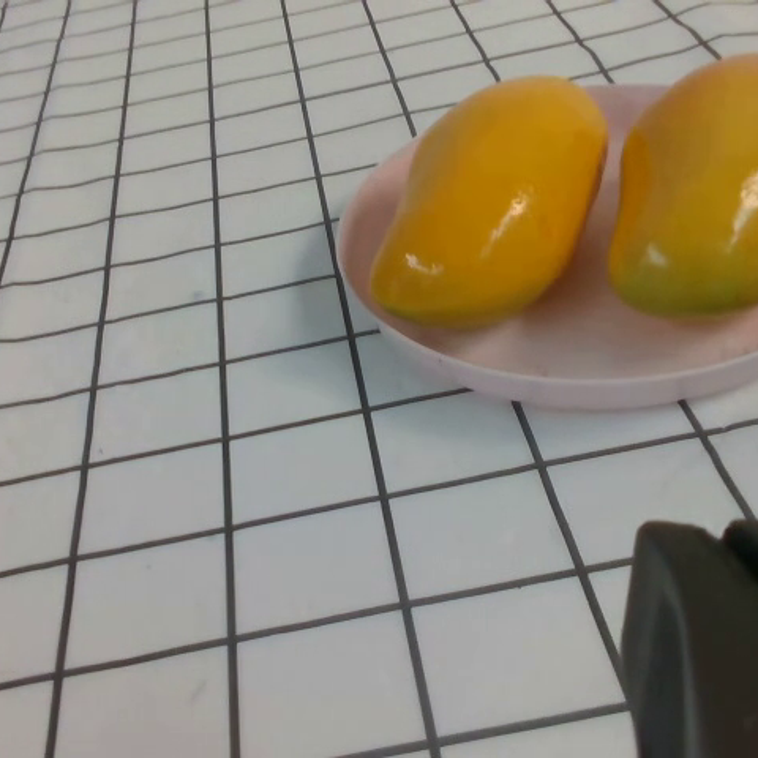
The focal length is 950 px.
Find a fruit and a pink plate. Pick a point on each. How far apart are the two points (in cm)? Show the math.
Fruit: at (506, 172), depth ≈ 30.4 cm
Pink plate: at (578, 351), depth ≈ 31.6 cm
Gap in the image plane ≈ 6.2 cm
Depth gap = 31.6 − 30.4 = 1.2 cm
Total distance = √(gap in the image plane² + depth gap²) = √(6.2² + 1.2²) = 6.3 cm
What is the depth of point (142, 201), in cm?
44.0
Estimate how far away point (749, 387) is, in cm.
29.2
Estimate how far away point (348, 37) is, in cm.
53.2
